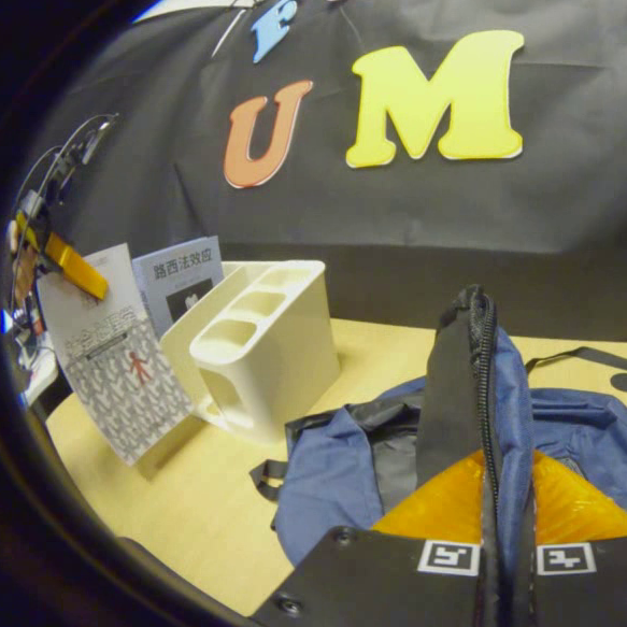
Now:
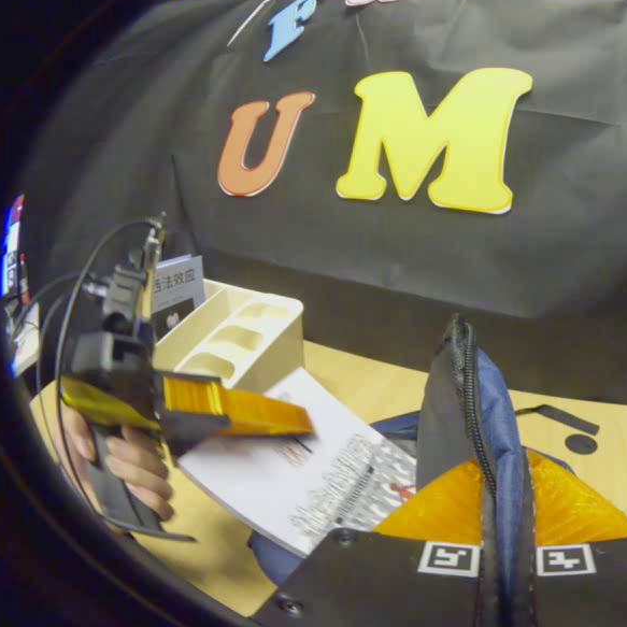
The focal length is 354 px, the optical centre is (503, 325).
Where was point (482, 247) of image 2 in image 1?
[499, 192]
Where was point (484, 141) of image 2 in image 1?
[487, 94]
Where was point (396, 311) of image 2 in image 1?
[420, 268]
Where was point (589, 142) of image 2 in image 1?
[588, 84]
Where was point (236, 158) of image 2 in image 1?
[240, 153]
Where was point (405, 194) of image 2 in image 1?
[416, 153]
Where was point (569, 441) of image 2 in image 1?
[614, 380]
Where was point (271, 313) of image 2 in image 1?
[292, 277]
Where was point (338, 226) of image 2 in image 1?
[351, 195]
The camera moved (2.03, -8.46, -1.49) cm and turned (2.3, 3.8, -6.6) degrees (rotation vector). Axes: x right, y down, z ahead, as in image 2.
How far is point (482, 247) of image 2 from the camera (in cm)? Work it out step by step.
Match in image 1: (499, 192)
Lens distortion: too large to triangulate
Depth ~ 58.5 cm
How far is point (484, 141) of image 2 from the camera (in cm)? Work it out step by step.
Match in image 1: (487, 94)
Lens distortion: too large to triangulate
Depth ~ 52.8 cm
